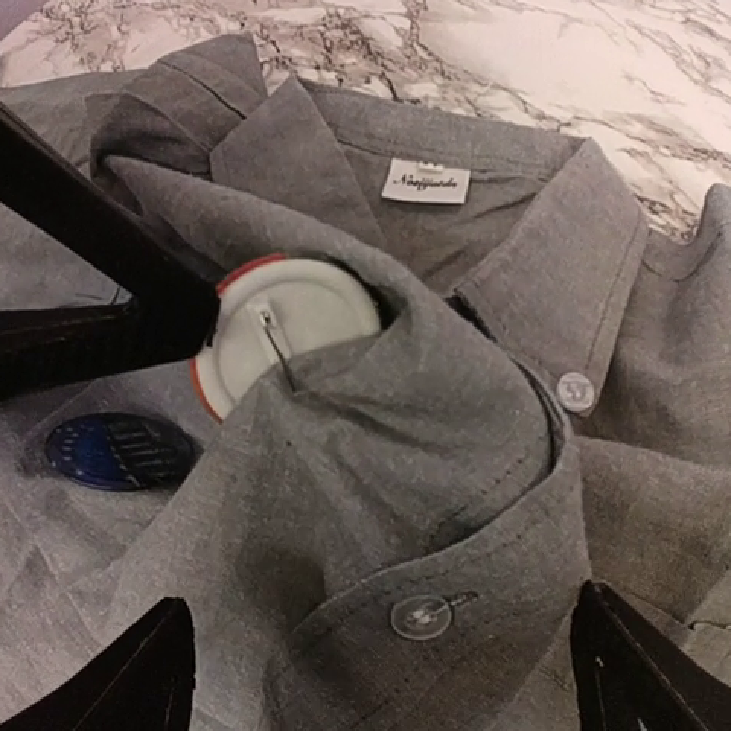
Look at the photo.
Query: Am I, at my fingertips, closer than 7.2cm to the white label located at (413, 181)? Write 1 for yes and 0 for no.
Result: 0
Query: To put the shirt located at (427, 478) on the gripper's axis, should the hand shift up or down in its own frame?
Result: up
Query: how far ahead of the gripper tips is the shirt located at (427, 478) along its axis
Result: 1.4cm
